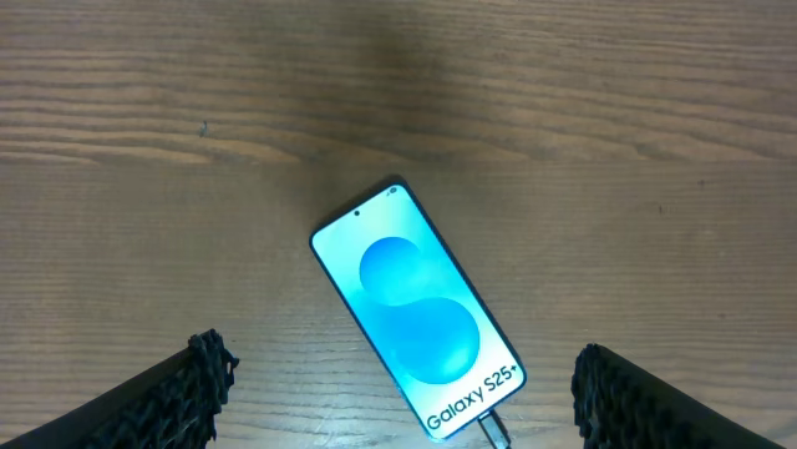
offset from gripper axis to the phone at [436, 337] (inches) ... 0.9 right / 4.2 down
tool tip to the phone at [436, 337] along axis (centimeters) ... 13.0
